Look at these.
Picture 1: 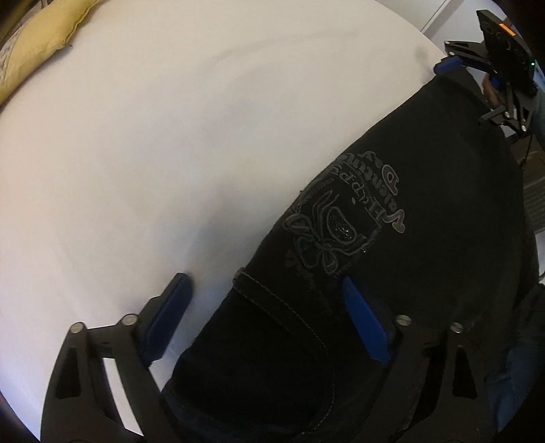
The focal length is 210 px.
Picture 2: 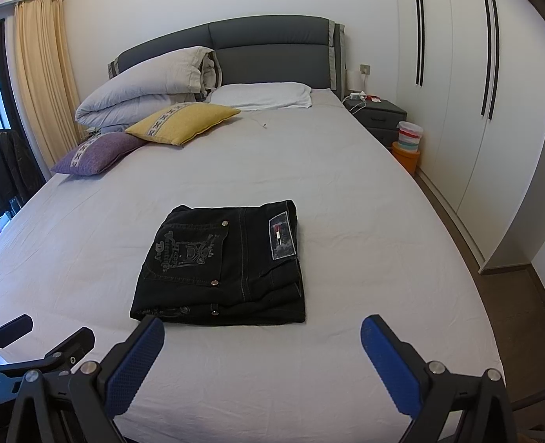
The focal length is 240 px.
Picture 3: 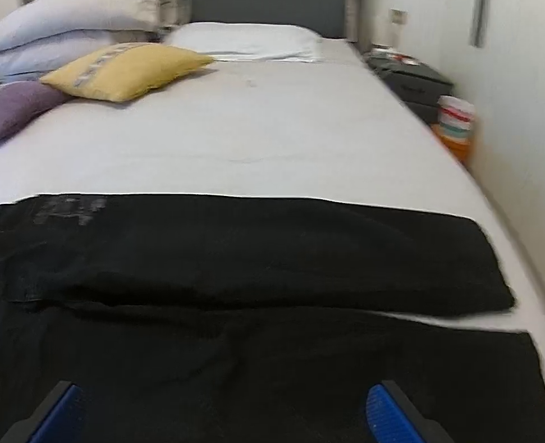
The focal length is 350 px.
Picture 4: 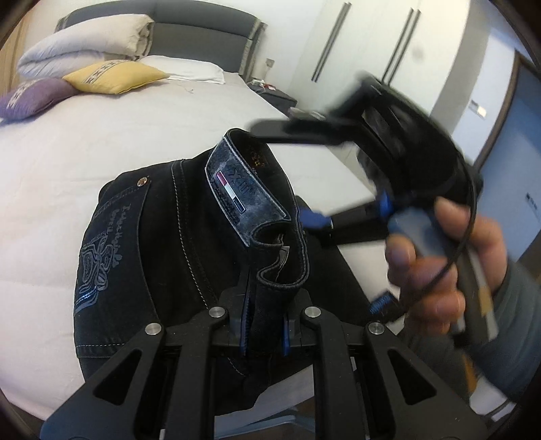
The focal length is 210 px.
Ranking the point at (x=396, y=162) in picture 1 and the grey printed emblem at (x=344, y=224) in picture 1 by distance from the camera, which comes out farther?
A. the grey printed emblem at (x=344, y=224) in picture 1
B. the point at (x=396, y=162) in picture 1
B. the point at (x=396, y=162) in picture 1
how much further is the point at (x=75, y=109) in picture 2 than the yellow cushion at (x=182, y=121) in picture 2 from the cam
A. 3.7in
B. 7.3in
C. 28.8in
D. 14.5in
C. 28.8in
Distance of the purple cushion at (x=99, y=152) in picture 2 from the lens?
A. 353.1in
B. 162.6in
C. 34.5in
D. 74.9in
C. 34.5in
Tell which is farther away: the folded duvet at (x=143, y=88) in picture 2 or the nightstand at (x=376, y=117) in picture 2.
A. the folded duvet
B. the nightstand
B. the nightstand
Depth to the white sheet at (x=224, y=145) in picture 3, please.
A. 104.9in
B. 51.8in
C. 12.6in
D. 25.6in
D. 25.6in
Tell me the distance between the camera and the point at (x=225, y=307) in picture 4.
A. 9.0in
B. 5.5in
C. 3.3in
C. 3.3in
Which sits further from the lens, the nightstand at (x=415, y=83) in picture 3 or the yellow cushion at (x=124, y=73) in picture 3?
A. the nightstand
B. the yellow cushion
A. the nightstand
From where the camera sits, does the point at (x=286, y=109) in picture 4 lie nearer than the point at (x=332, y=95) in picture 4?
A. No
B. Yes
A. No
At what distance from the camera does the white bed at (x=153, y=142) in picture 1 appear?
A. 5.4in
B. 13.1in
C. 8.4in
A. 5.4in
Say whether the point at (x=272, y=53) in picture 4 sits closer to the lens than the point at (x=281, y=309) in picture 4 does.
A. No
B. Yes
A. No
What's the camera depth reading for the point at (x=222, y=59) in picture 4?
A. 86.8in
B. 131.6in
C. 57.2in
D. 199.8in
C. 57.2in
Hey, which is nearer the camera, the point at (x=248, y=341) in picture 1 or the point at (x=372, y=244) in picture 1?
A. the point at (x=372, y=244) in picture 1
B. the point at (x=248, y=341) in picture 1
B. the point at (x=248, y=341) in picture 1
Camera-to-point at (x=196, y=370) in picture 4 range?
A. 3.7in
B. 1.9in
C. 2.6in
B. 1.9in
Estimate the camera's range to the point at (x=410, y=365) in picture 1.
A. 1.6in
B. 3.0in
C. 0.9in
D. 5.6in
A. 1.6in
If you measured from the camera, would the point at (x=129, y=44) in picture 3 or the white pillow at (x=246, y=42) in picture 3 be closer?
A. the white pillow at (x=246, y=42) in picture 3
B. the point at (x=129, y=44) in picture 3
B. the point at (x=129, y=44) in picture 3
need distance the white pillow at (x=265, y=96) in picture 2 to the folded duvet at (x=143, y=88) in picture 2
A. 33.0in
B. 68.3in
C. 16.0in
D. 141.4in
A. 33.0in
